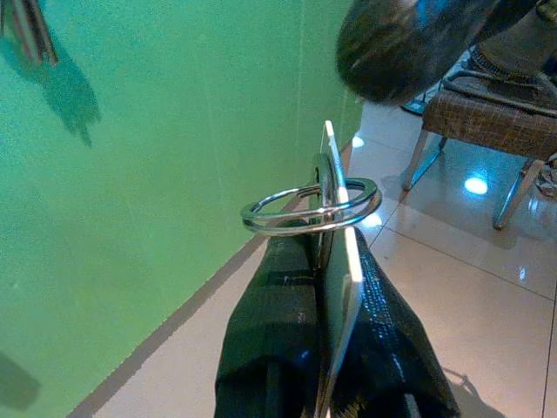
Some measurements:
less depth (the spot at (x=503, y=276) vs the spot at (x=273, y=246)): The spot at (x=273, y=246).
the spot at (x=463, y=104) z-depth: 87.7 cm.
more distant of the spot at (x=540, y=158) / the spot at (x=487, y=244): The spot at (x=487, y=244).
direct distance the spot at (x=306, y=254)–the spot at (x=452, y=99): 96.4 cm.
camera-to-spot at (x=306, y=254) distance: 7.4 cm.
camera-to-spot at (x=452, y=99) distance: 88.9 cm.
